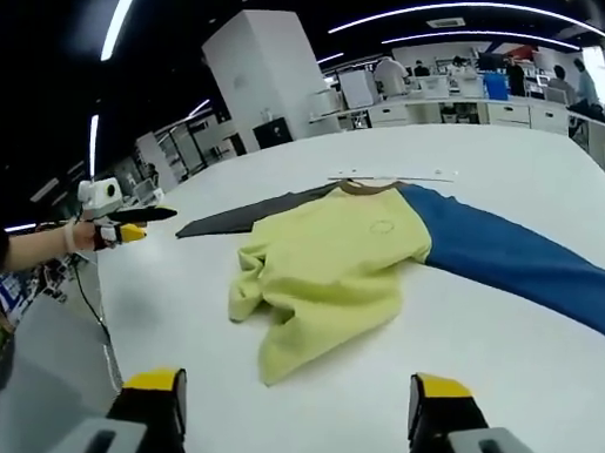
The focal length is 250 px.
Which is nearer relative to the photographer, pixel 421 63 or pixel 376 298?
pixel 376 298

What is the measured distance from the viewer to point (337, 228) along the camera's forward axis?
1.159ft

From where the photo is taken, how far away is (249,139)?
3238 millimetres

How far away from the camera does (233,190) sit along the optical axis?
0.828 meters

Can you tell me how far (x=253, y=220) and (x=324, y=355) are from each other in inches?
14.29

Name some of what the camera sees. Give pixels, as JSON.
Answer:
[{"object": "chair", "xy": [33, 370]}, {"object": "thin pale strip", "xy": [392, 178]}]

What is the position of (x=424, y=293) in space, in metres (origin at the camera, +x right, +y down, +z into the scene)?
(0.119, 0.062, 0.213)

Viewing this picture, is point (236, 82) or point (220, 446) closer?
point (220, 446)

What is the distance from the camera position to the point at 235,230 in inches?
19.54

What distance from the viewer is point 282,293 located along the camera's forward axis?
23.7 cm

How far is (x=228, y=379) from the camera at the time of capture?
193 millimetres

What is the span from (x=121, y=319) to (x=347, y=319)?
42.4 cm

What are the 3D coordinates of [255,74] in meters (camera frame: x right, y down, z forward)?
(-0.553, -1.914, 2.625)

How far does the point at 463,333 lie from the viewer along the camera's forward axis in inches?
6.26

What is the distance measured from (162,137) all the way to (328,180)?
6.167m

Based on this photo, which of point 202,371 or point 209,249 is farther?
point 209,249

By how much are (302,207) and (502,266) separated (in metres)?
0.357

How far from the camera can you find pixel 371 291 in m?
0.221
